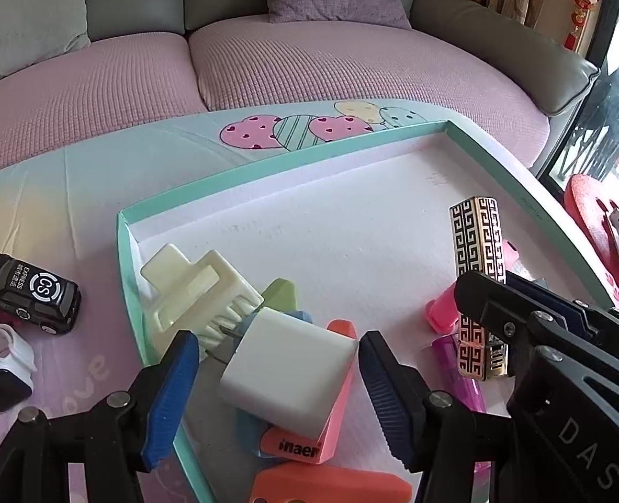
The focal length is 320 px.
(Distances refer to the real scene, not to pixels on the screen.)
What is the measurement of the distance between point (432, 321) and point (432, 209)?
0.099 m

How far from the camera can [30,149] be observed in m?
0.261

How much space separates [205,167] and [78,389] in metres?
0.185

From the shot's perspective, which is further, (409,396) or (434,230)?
(434,230)

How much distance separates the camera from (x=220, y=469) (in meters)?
0.120

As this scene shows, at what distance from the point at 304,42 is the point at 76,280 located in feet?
1.667

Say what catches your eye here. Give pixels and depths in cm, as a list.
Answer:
- cartoon-printed tablecloth (17, 209): 19.0 cm
- smooth white cube charger (294, 374): 10.8 cm
- black toy car (27, 293): 12.2 cm

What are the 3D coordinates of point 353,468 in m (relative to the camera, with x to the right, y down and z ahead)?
(0.024, 0.103, 0.128)

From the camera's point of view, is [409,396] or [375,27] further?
[375,27]

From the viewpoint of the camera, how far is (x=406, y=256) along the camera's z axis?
204mm

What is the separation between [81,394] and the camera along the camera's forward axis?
0.419 feet

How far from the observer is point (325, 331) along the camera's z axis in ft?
0.383

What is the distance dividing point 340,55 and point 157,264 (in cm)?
45.2

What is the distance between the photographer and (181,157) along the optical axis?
24.6 centimetres

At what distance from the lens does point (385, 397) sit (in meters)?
0.087

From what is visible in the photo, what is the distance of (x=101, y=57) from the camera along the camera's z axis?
427 millimetres

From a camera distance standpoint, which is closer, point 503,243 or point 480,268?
point 480,268

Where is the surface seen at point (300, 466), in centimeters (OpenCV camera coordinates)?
(-0.2, 8.9, 11.3)
